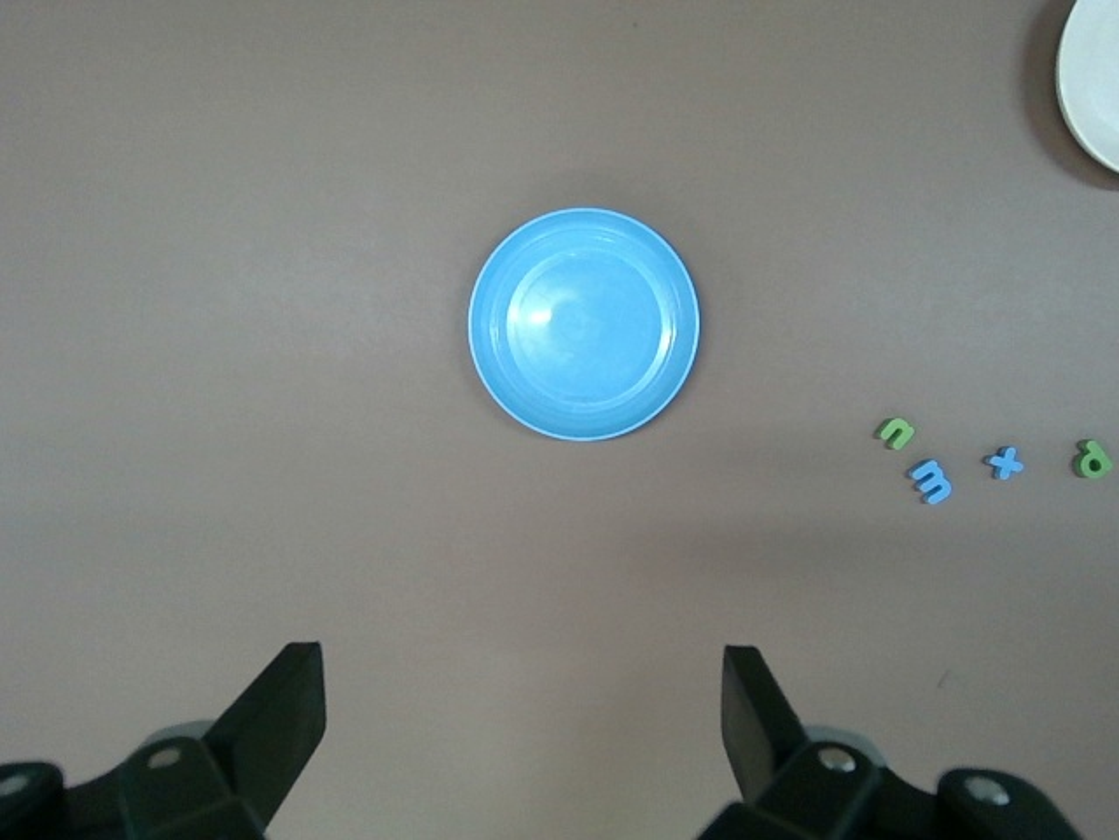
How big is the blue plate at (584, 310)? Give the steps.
True size ~ 19.9 cm
Opposite edges: (583, 209), (583, 440)
Size in the image = 440 - 209 = 231 px
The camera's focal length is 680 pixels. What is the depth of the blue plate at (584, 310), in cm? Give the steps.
Distance from the camera = focal length * true size / size in the image = 680 * 19.9 / 231 = 58.6 cm
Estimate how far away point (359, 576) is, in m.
0.64
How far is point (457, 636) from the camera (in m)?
0.65
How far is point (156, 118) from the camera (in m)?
0.60
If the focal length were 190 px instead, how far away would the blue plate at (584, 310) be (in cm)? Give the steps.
Distance from the camera = focal length * true size / size in the image = 190 * 19.9 / 231 = 16.4 cm
